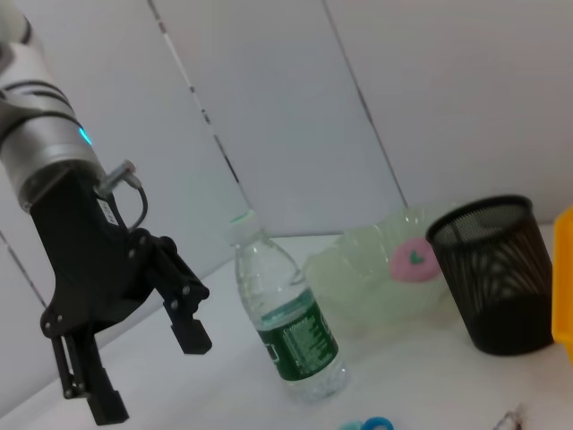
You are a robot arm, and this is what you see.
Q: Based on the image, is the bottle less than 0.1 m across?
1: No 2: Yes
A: 2
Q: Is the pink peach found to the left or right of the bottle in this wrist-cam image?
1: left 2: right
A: 2
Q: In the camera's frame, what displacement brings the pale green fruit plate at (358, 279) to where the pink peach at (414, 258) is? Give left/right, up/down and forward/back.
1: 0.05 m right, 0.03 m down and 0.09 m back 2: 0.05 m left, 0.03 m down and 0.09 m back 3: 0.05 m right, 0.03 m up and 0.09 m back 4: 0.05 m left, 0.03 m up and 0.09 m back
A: 3
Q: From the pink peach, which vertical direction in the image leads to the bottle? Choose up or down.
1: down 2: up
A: 1
